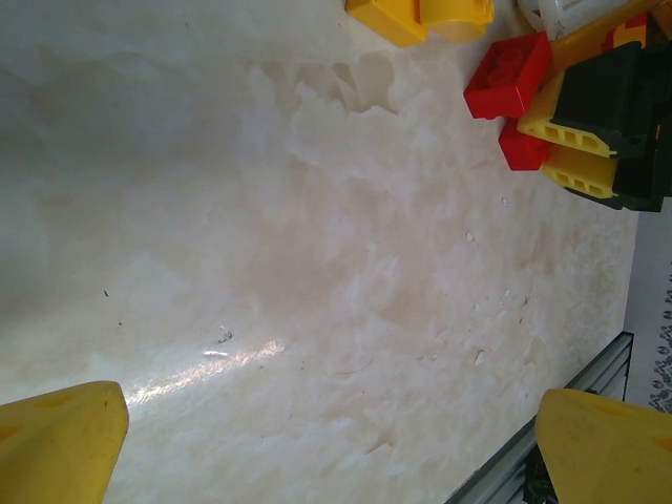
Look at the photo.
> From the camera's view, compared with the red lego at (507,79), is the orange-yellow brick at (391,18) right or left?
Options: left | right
left
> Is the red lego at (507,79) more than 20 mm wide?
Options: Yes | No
Yes
